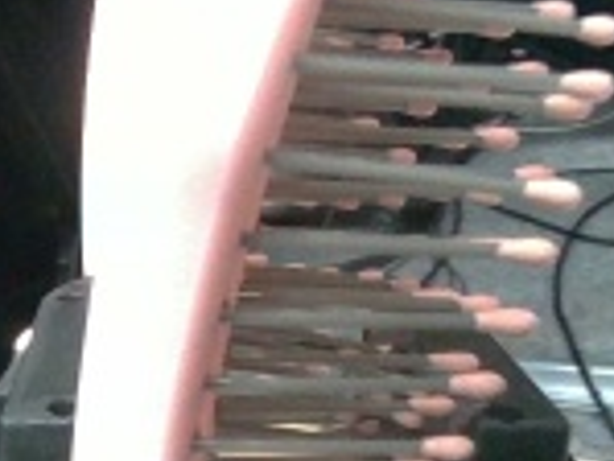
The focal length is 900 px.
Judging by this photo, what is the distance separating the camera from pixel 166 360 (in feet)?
0.200

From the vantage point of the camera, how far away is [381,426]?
8.0 cm

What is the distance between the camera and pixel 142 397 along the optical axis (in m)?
0.062

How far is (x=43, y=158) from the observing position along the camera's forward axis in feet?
4.423

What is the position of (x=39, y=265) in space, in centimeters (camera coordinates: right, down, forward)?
(-45.1, 5.8, 146.2)

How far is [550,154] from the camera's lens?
178.7 centimetres

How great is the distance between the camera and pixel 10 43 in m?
1.263

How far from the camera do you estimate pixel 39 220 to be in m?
1.448

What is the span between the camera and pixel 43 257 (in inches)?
57.70

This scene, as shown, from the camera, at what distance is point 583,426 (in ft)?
4.015
